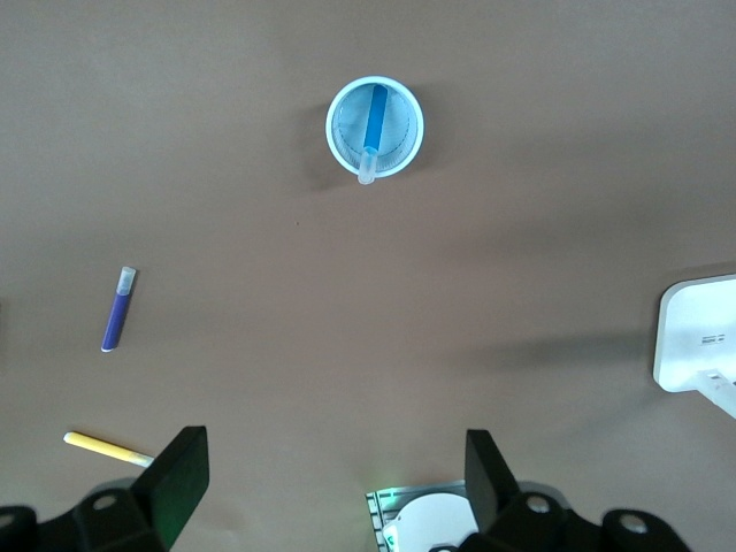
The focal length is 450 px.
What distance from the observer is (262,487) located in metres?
0.716

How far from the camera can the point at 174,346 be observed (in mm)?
613

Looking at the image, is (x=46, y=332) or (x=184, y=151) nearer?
(x=184, y=151)

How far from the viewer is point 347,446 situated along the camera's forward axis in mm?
682

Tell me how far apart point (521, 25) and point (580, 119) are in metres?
0.120

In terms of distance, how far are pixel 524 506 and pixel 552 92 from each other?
1.601ft

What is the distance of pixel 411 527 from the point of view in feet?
2.255

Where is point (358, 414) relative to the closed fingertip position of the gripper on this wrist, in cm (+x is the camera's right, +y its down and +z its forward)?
(-0.8, 14.2, 49.4)

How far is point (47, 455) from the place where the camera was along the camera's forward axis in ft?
2.268

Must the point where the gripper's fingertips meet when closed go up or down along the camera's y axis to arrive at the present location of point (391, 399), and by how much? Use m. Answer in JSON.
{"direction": "down", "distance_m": 0.117}

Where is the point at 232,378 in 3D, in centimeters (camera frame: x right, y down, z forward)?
(-19.7, 14.4, 63.3)

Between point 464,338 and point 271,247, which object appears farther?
point 464,338

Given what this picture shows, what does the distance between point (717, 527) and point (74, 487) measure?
107.3cm

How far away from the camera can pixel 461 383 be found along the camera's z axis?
25.04 inches

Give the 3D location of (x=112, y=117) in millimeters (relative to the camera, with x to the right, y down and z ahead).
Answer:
(-292, -180, 497)

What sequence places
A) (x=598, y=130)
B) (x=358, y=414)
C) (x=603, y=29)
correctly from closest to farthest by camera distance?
(x=603, y=29), (x=598, y=130), (x=358, y=414)

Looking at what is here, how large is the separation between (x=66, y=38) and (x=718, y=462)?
1049 mm

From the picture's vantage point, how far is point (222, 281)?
57.4cm

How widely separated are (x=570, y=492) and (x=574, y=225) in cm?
45.7

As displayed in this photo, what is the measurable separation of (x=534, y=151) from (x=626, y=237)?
16.6 cm

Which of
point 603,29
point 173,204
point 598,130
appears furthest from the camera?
point 173,204

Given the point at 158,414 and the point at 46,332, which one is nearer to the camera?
the point at 46,332

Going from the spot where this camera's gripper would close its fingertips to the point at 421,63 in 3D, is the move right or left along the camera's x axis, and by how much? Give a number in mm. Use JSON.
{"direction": "right", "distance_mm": 65}

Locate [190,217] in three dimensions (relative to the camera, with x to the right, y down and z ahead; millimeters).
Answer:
(-220, -73, 541)

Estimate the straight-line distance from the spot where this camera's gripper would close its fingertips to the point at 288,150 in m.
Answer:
0.412

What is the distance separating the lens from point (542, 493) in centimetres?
10.8

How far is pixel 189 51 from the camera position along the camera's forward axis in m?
0.470
